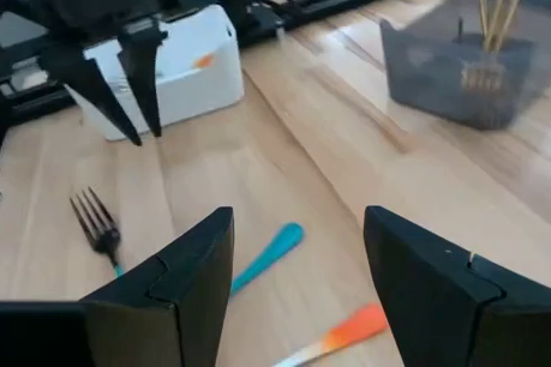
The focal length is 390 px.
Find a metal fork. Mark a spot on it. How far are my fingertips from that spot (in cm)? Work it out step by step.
Where the fingertips would meet: pixel (305, 219), depth ≈ 10.9 cm
Metal fork: pixel (96, 221), depth ≈ 35.2 cm
Ahead = object depth − fingertip depth = 35.2 − 10.9 = 24.3 cm
Right of the fingertips ≈ -16.6 cm
Down from the fingertips ≈ 4.3 cm
Straight-line distance = √(ahead² + right² + down²) = √(24.3² + (-16.6)² + 4.3²) = 29.7 cm
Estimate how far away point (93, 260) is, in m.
0.319
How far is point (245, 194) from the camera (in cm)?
34.4
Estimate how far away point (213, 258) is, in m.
0.076
